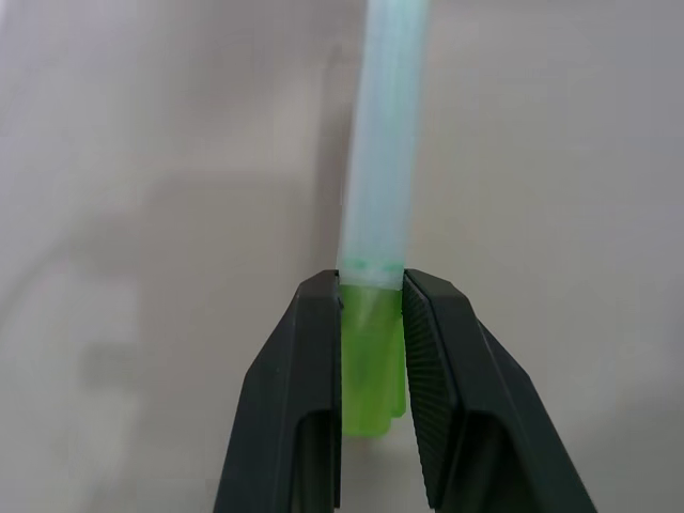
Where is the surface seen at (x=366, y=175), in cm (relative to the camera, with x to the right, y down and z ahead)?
(0.5, -1.8, 9.3)

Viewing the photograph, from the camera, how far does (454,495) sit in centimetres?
6.6

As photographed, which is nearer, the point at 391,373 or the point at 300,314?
the point at 300,314

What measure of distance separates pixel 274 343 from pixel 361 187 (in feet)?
0.13

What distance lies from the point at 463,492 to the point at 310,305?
0.04 metres

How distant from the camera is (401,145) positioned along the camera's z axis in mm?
94

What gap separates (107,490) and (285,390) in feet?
0.29

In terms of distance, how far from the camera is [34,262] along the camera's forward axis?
139 mm

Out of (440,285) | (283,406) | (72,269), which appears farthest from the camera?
(72,269)

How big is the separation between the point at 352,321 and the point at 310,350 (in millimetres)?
26

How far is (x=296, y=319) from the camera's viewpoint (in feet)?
0.24

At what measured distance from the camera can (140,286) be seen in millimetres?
131

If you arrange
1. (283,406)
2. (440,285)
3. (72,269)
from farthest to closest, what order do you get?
(72,269) → (440,285) → (283,406)

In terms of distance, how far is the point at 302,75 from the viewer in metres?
0.14

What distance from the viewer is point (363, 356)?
0.09m

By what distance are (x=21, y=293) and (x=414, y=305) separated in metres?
0.13

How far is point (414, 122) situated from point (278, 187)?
0.05 meters

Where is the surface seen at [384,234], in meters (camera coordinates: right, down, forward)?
(0.009, -0.005, 0.092)

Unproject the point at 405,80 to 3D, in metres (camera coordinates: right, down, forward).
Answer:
(0.014, -0.040, 0.095)

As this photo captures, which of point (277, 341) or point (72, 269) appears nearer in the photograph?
point (277, 341)

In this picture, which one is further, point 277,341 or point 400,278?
point 400,278

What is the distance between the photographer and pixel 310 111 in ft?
0.45

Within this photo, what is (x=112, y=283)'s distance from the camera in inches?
5.24
